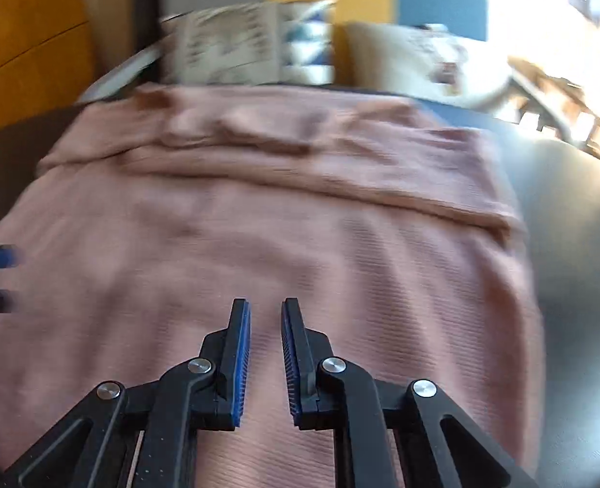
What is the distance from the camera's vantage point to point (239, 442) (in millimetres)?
121

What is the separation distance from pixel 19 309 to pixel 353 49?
82.2cm

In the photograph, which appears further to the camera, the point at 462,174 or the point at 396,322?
the point at 462,174

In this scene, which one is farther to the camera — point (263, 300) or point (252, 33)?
point (252, 33)

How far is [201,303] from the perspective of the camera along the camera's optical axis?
17.2 cm

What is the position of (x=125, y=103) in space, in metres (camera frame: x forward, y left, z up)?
(0.344, 0.250, 0.206)

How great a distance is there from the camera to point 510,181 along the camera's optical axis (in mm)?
278

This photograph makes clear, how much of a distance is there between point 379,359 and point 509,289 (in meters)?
0.108

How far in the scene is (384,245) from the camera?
20.3cm

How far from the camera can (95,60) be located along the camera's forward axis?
3.056 ft

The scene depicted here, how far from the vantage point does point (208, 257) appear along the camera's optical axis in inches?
7.67

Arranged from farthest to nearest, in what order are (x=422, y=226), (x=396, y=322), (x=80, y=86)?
(x=80, y=86), (x=422, y=226), (x=396, y=322)

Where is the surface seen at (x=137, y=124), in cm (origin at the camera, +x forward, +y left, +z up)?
(29.7, 19.2, 14.4)

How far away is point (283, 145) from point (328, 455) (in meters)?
0.239

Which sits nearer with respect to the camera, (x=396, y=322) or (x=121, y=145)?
(x=396, y=322)

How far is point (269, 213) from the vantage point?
22.2 centimetres

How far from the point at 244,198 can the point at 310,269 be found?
8.4cm

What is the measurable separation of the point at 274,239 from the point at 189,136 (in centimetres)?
14.6

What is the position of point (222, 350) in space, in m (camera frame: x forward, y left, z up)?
(0.084, 0.023, -0.033)

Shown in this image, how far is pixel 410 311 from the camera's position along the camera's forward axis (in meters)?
0.170

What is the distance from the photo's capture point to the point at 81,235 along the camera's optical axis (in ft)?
0.678

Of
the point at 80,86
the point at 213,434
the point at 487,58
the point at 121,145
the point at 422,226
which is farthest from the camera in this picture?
the point at 80,86

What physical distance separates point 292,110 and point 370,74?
0.445m
